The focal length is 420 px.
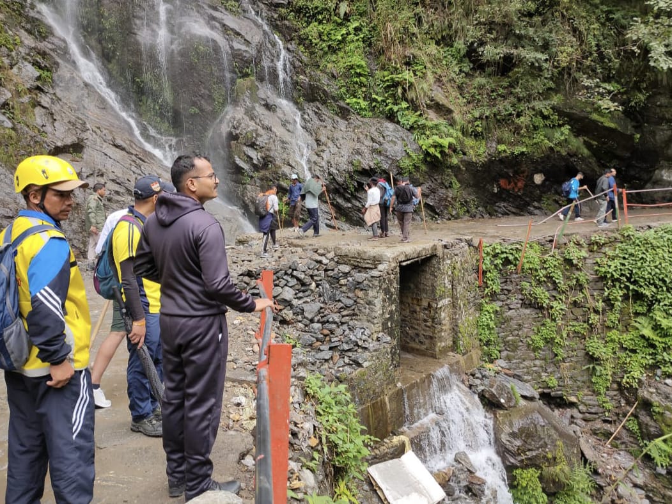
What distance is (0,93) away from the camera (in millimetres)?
10768

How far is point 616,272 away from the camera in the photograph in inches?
375

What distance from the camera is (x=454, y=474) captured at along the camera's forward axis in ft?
23.6

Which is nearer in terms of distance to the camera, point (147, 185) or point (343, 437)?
point (147, 185)

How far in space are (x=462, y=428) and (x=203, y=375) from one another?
6744 mm

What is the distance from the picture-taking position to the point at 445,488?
22.7ft

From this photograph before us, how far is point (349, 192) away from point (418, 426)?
25.9 feet

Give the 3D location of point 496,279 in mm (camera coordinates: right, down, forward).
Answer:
(3761, 635, 9862)

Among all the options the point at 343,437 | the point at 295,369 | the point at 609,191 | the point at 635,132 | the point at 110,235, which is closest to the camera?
the point at 110,235

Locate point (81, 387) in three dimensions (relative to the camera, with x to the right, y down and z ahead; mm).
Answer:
(-1351, 718, 2219)

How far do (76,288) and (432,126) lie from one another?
12899mm

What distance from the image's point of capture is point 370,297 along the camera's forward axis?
7290mm

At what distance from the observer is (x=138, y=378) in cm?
333

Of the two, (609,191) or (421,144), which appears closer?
(609,191)

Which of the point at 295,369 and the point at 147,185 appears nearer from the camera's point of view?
the point at 147,185

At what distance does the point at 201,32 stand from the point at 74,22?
4.17 meters

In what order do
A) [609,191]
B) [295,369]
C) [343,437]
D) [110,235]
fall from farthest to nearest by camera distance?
[609,191]
[295,369]
[343,437]
[110,235]

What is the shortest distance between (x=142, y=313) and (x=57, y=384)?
113cm

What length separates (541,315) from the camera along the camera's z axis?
32.3 ft

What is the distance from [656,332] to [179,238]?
1081 cm

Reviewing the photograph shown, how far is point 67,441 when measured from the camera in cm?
211

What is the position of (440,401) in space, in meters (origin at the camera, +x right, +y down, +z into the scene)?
(1.97, 2.83, 7.95)

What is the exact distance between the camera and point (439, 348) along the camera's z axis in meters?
8.61
